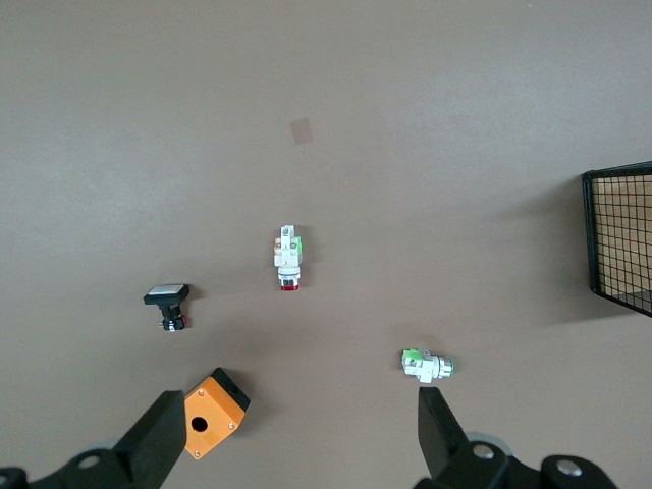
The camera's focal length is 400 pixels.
| the spot at pixel (152, 230) z-depth | 54 cm |
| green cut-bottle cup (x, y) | no green cut-bottle cup in view |
| the spot at pixel (59, 311) depth value | 56 cm |
